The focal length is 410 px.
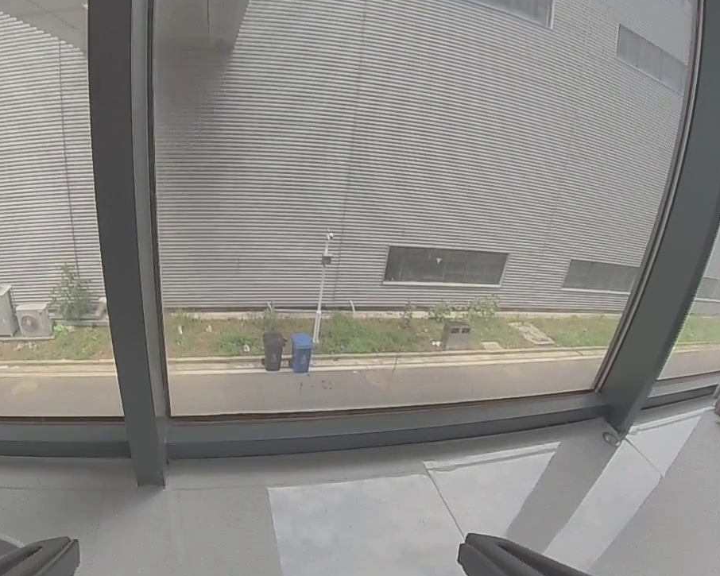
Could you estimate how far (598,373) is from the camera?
4.468ft

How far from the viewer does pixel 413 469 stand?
0.998 metres

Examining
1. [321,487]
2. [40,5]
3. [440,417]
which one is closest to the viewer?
[40,5]

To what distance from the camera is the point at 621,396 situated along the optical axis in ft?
4.290

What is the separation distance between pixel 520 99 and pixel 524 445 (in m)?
0.915

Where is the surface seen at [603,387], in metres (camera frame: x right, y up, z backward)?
(0.872, -0.321, -1.369)

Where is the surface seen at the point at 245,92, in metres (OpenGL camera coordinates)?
(-0.195, 0.362, -0.706)

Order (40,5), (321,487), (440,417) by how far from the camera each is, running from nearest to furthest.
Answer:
(40,5), (321,487), (440,417)

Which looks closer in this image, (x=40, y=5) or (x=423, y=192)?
(x=40, y=5)

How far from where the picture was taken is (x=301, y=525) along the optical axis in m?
0.778

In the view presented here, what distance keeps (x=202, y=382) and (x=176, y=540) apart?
0.363m

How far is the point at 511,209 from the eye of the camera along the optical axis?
988 mm

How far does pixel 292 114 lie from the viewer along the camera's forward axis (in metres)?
0.749

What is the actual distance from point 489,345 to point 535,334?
15.7 centimetres

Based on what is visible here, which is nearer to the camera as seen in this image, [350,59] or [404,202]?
[350,59]

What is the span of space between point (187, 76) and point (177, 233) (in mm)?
296

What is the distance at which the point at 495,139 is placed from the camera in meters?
0.908

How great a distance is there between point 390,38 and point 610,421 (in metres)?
1.358

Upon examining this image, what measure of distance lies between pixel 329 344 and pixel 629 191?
37.22 inches

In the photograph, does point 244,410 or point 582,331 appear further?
point 582,331

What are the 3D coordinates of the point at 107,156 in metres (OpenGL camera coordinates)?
(-0.363, 0.207, -0.529)

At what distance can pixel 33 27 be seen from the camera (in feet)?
1.739

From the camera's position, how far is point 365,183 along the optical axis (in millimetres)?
847
